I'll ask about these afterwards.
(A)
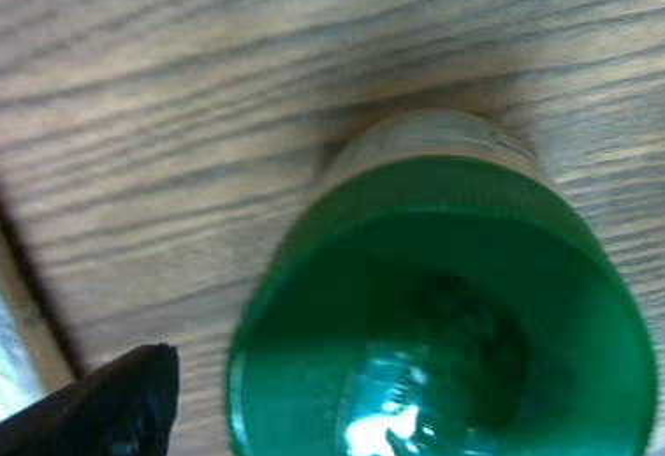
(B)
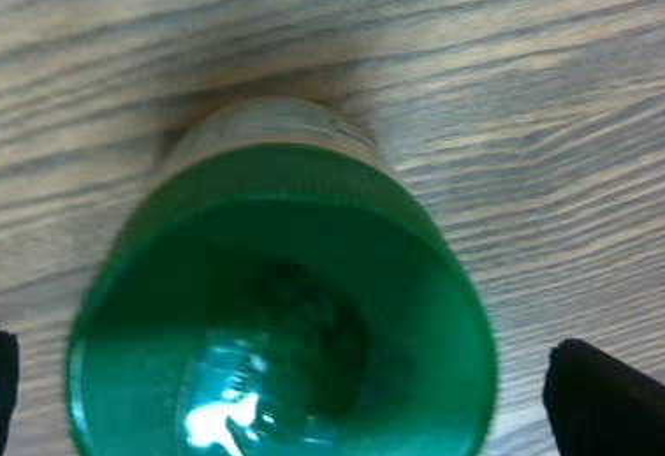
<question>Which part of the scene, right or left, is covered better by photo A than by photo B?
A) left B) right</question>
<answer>A)</answer>
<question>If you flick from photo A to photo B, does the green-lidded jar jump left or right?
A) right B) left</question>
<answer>B)</answer>
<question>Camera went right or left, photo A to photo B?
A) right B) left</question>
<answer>A)</answer>
